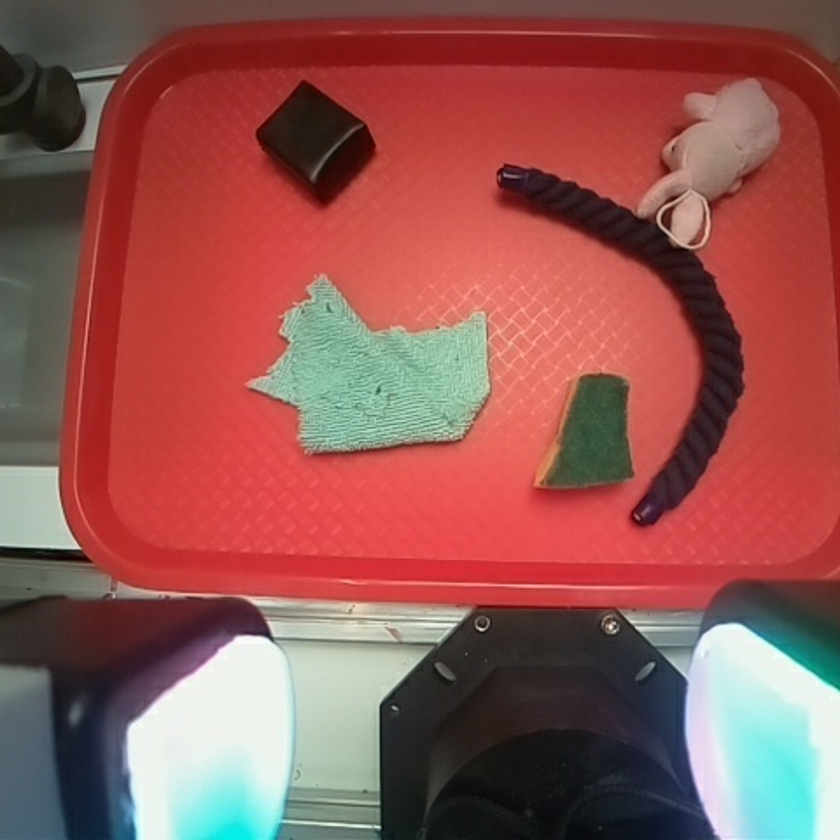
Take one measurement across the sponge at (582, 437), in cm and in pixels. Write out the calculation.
Actual span ≈ 5.1 cm
Opposite edges: (580, 377), (585, 488)
Span in the image = √((585 - 580)² + (488 - 377)²) = 111 px
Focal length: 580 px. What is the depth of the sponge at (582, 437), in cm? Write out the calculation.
Depth = focal length · actual span / span in the image = 580 · 5.1 / 111 = 26.6 cm
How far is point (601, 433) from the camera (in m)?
0.266
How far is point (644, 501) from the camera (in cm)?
27.9
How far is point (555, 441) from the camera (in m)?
0.270
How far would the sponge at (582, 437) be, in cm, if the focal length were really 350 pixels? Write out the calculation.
Depth = focal length · actual span / span in the image = 350 · 5.1 / 111 = 16.1 cm
